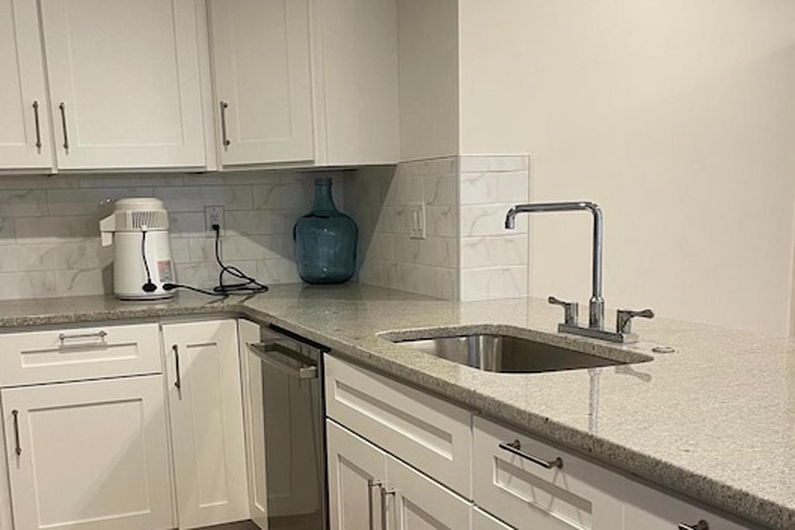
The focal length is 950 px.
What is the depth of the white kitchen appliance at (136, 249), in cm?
335.7
